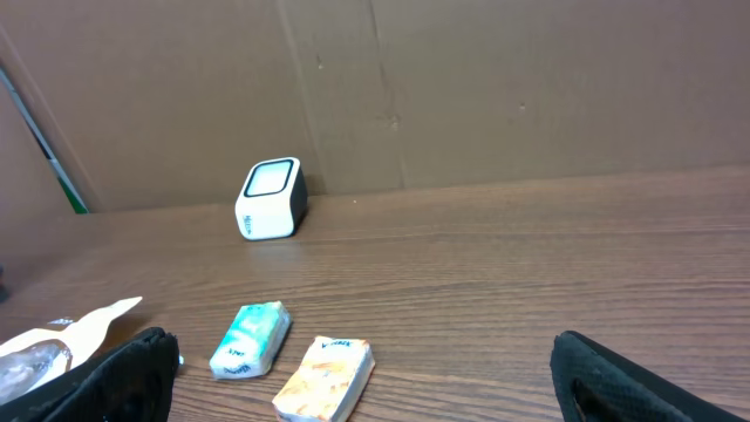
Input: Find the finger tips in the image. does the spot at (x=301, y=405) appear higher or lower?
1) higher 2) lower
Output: 2
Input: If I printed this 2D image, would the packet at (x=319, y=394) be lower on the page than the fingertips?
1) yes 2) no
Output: 1
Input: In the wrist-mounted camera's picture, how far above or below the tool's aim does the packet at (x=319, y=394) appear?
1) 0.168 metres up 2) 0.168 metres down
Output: 2
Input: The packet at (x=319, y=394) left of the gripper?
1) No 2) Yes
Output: 2
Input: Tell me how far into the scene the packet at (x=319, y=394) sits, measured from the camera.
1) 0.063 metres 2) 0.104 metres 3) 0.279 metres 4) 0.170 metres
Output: 3
